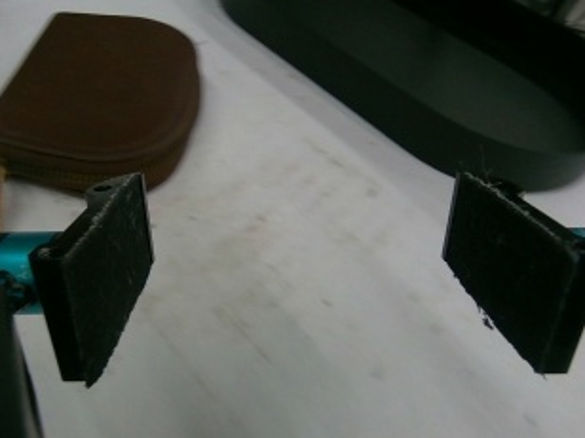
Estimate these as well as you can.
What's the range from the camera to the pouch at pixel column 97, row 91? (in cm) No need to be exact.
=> 18 cm
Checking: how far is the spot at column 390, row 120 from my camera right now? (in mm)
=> 228 mm
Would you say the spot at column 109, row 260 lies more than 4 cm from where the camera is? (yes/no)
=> yes
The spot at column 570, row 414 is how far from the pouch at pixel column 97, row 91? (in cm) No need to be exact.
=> 23 cm
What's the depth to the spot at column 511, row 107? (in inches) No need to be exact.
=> 11 in
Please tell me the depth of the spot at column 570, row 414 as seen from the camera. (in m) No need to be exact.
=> 0.16 m
